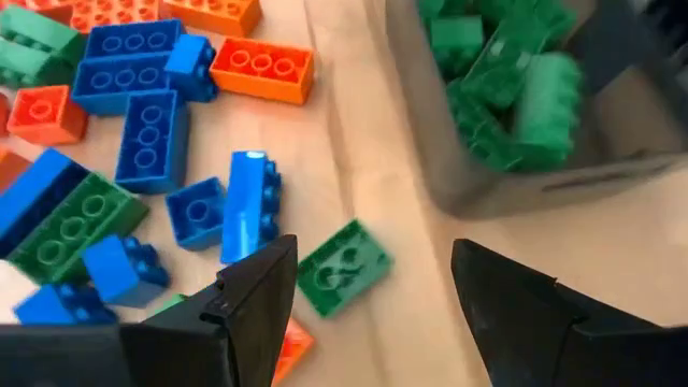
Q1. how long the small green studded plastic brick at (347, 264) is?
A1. Approx. 47 millimetres.

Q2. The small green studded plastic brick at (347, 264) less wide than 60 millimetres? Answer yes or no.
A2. Yes.

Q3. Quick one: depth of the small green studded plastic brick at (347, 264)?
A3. Approx. 189 millimetres.

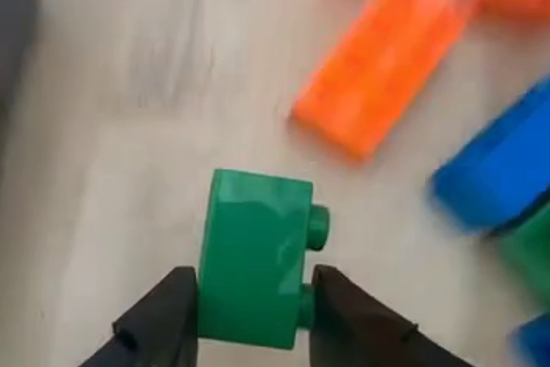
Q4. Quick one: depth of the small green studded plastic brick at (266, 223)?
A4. Approx. 96 millimetres.

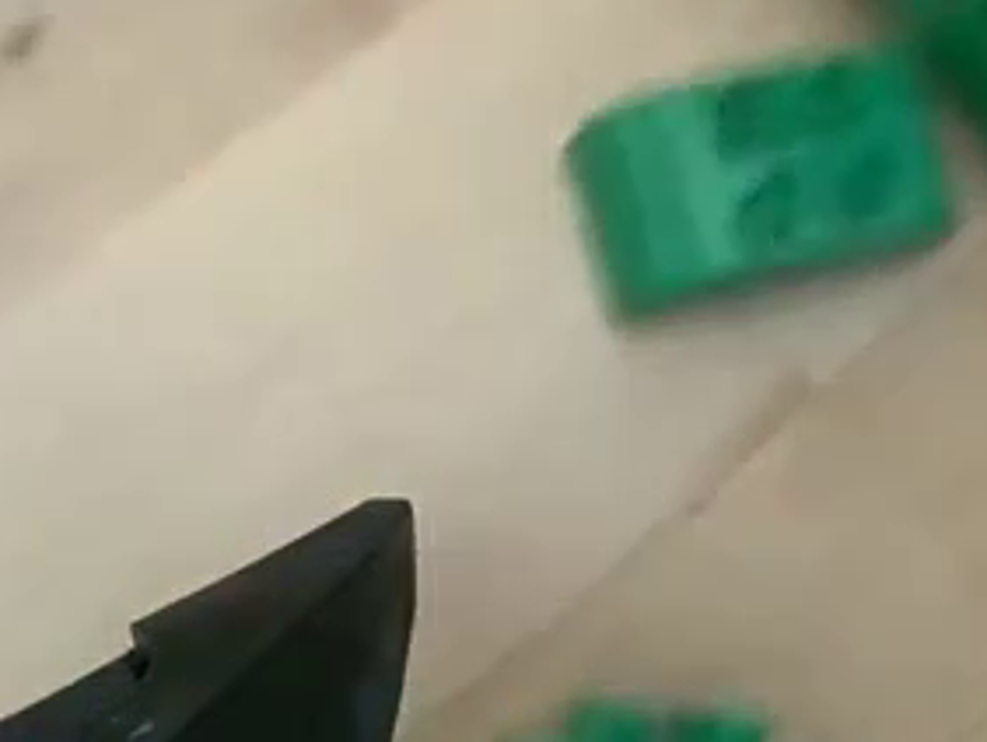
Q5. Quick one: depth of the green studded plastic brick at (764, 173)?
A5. Approx. 184 millimetres.

